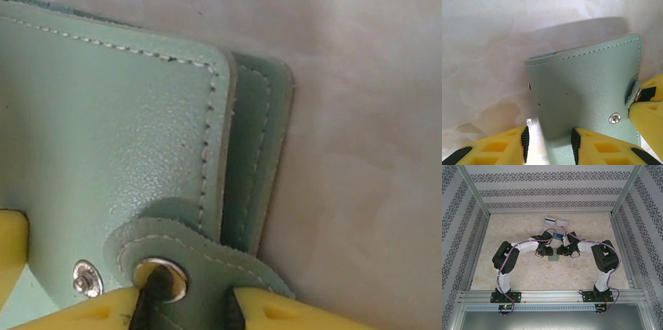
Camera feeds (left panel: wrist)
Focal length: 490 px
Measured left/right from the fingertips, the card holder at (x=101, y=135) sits 1.7 centimeters to the left.
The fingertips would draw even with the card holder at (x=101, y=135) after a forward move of 1.4 centimeters.
